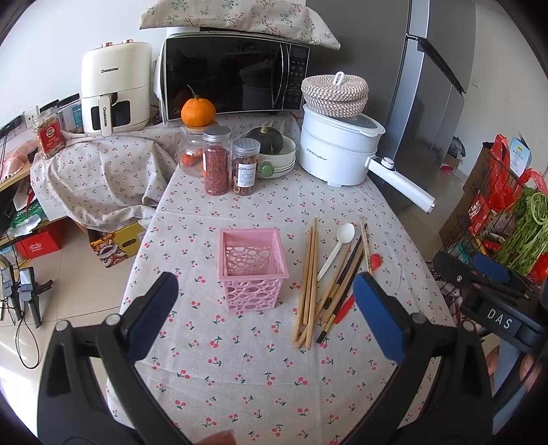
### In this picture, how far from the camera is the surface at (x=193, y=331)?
25 centimeters

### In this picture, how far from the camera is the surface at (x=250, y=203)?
46 centimeters

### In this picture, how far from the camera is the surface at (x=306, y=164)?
56 centimeters

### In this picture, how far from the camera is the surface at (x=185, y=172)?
52 centimeters

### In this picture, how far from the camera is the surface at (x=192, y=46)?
39 centimeters

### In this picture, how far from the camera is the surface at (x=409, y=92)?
44 centimeters

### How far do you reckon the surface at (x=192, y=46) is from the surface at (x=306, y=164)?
45 centimeters

